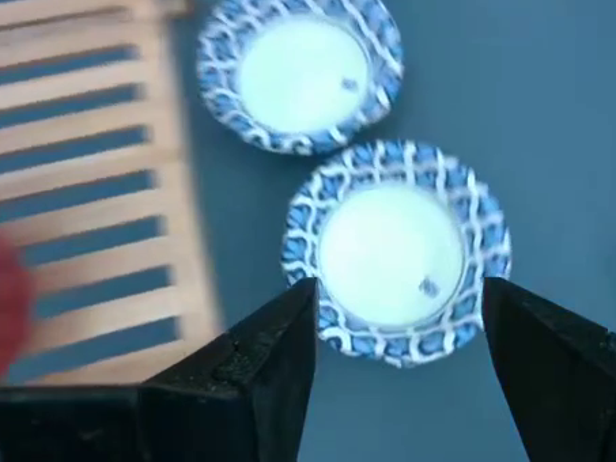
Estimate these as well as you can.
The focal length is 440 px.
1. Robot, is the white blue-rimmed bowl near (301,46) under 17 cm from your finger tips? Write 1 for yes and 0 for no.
0
